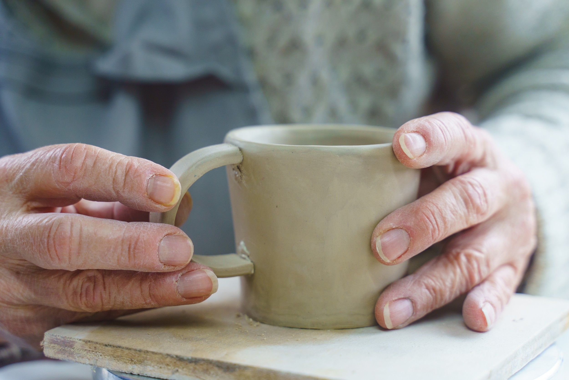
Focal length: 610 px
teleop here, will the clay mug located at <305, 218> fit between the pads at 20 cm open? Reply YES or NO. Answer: YES
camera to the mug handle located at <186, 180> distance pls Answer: 24.2 cm
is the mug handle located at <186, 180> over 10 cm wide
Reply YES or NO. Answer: NO
